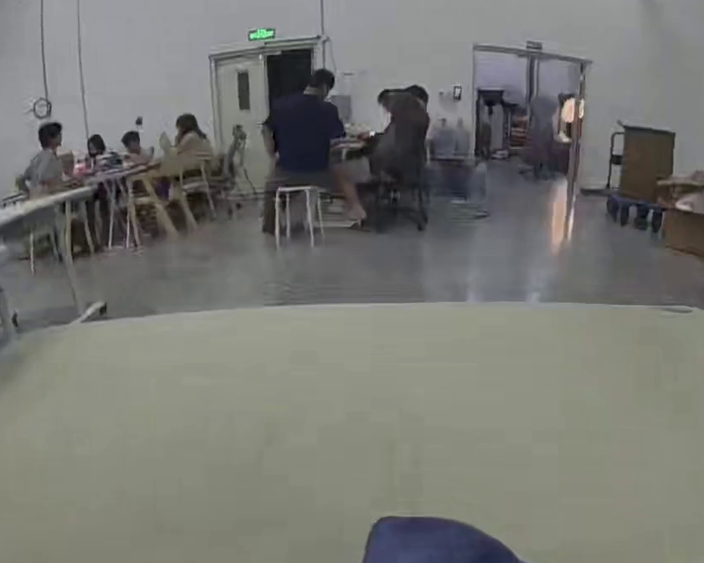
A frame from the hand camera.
**Is the separation between the surface at (403, 340) and the camera under 0.6 m? (yes/no)**
no

**Say the depth of the surface at (528, 79). Answer in a sentence.**
The surface at (528, 79) lies at roughly 6.40 m from the camera.

**Straight-line distance, the surface at (236, 166) to the surface at (403, 340)? Answer in a sentence.**
A straight line from the surface at (236, 166) to the surface at (403, 340) would be 5.41 m long.

